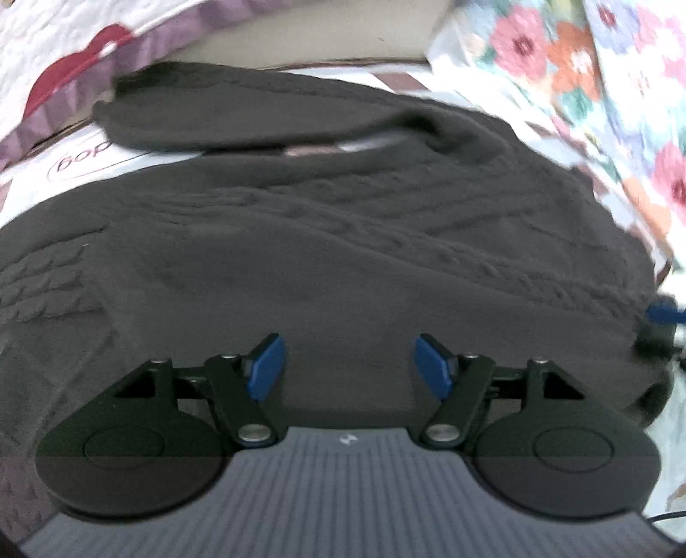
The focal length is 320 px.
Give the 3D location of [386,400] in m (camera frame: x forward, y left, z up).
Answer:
(0.172, -0.022, -0.077)

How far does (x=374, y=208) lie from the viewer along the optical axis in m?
0.26

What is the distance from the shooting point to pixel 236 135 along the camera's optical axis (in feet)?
0.95

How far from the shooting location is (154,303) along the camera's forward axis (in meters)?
0.18

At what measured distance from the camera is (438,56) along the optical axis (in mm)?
483

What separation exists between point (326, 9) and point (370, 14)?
0.245 feet

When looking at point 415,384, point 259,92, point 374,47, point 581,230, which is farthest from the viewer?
point 374,47

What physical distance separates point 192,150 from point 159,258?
0.14m

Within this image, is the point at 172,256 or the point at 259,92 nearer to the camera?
the point at 172,256

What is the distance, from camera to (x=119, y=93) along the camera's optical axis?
11.90 inches

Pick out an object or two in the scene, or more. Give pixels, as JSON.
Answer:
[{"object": "dark brown cable-knit sweater", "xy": [343, 236]}]

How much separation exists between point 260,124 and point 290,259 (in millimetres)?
178

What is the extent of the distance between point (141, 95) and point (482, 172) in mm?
427

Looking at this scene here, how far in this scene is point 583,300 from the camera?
220 mm

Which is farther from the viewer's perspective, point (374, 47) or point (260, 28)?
point (374, 47)

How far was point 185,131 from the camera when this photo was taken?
0.29 m

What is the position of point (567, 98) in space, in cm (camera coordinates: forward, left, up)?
(44.6, -42.0, 31.8)

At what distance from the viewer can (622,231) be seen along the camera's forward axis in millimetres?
306
